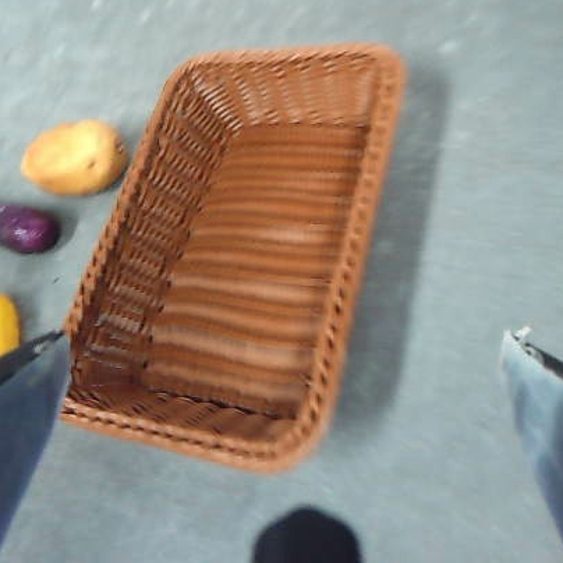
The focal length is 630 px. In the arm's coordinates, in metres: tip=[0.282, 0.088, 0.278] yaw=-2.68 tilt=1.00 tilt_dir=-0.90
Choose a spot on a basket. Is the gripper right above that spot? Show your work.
Basket: at (248, 248)
Going straight down, the gripper lands at: (447, 533)
Gap right in the picture ≈ -0.119 m
Gap up in the picture ≈ 0.193 m
Picture right, in the arm's axes = (cos(yaw), sin(yaw)) = (cos(-2.68), sin(-2.68)) = (-0.895, -0.445)
Picture up, in the arm's axes = (-sin(yaw), cos(yaw)) = (0.445, -0.895)
Move = gap right × picture right + gap up × picture up = -0.119 × (-0.895, -0.445) + 0.193 × (0.445, -0.895) = (0.192, -0.120) m
Goal = tip + move = (0.282, 0.088) + (0.192, -0.120) = (0.474, -0.032) m
Distance to move = √(0.192² + (-0.120)²) = 0.226 m
Lined up (within 0.02 m)? 0.226 ≥ 0.02, so no
